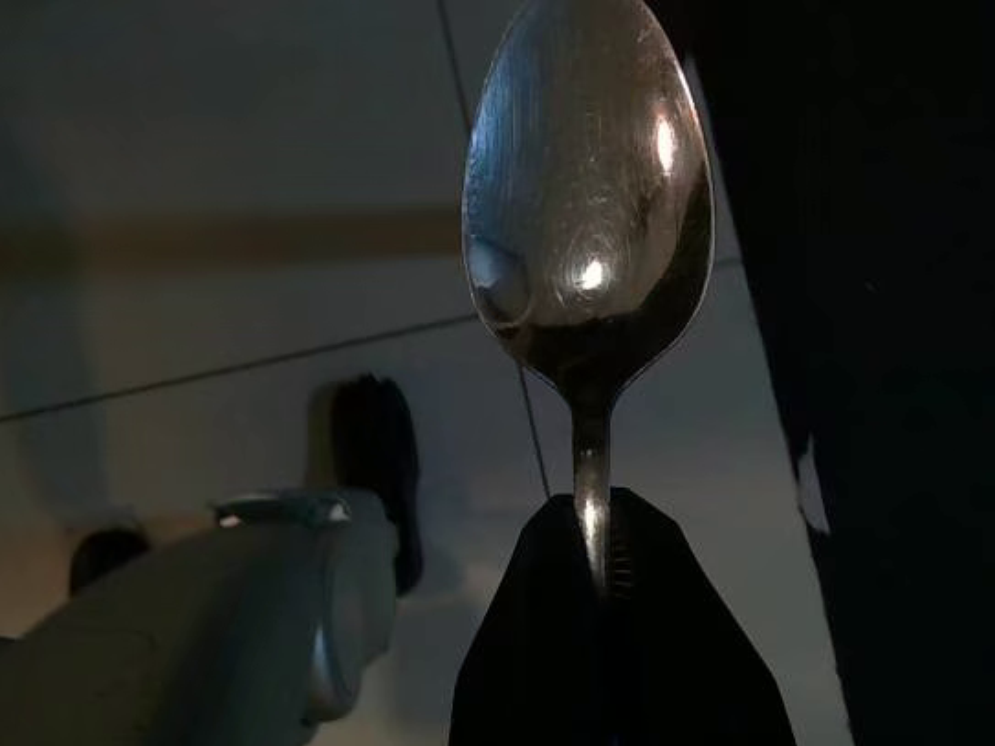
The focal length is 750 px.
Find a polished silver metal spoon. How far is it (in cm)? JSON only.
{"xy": [589, 193], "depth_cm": 11.1}
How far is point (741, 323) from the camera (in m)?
0.662
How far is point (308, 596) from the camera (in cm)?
23.9
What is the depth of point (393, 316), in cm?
66.6
